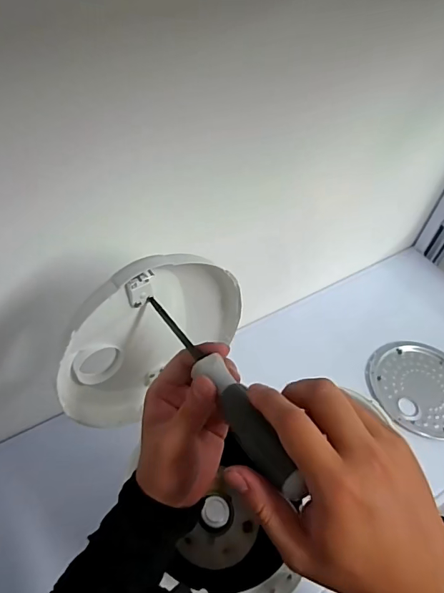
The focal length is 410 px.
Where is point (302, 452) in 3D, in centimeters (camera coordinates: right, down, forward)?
(4.5, 8.8, 24.0)

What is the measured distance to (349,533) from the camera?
0.747 feet

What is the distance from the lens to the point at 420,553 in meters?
0.24

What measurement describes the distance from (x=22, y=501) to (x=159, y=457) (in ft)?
1.35

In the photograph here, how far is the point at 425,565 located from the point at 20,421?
1.959ft

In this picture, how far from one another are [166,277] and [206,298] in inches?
3.29

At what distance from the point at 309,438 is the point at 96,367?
0.25 metres

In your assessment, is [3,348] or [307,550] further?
[3,348]

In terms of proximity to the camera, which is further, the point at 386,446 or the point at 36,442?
the point at 36,442

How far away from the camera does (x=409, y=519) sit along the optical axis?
24.0cm

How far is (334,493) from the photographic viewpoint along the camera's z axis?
0.751 feet

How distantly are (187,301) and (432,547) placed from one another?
0.970 ft

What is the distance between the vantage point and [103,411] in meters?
0.44

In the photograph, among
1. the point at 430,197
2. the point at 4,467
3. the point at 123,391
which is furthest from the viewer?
the point at 430,197

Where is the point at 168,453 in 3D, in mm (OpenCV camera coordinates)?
(-40, 114, 305)

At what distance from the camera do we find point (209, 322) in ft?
1.62

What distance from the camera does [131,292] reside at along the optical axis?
14.73 inches

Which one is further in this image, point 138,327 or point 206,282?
point 206,282

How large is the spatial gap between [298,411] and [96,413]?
26.2cm

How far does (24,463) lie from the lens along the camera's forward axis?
0.62 metres

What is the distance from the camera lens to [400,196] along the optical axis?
85.1 cm

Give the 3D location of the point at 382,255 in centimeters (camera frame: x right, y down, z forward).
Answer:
(37.9, -10.0, 99.4)

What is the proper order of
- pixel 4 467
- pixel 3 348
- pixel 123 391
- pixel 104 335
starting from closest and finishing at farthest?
pixel 104 335 → pixel 123 391 → pixel 3 348 → pixel 4 467
